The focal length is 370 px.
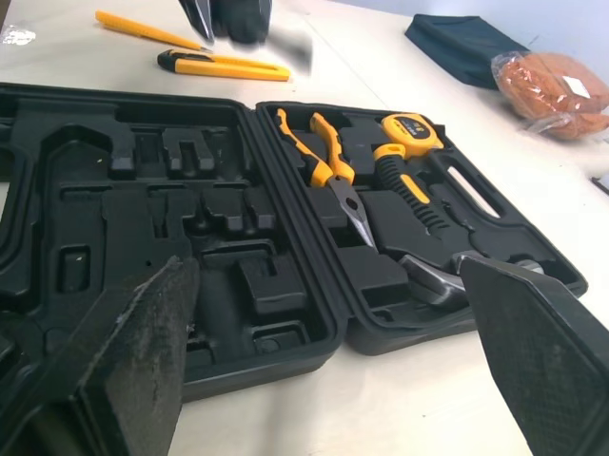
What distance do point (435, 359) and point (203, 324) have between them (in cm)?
13.2

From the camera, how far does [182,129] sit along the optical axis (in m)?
0.27

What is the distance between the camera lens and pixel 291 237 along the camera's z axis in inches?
8.50

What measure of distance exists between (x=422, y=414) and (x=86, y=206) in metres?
0.21

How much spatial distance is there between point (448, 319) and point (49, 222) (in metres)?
0.21

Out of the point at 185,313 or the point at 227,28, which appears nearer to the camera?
the point at 185,313

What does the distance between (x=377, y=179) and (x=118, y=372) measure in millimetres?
259

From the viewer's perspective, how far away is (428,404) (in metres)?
0.19

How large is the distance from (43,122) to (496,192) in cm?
34.1

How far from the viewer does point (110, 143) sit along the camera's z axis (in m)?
0.24

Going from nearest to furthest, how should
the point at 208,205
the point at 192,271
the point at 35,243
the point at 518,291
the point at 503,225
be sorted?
the point at 518,291, the point at 192,271, the point at 35,243, the point at 208,205, the point at 503,225

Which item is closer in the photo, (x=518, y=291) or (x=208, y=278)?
(x=518, y=291)

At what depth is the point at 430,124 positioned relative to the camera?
0.37 metres

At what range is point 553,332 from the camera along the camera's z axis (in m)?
0.06

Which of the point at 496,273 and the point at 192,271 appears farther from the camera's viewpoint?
the point at 192,271

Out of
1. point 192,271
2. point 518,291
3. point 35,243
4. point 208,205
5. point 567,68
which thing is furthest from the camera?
point 567,68

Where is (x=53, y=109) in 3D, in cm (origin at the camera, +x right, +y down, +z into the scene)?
(-16.9, -7.9, 24.9)

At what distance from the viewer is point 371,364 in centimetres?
19.7

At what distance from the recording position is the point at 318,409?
17.4 cm

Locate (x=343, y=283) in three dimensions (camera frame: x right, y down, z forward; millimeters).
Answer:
(21, 30, 199)

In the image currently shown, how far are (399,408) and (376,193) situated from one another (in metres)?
0.14

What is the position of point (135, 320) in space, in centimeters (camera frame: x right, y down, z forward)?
(-2.8, 1.6, 6.2)

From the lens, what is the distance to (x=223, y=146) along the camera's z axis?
0.28 m
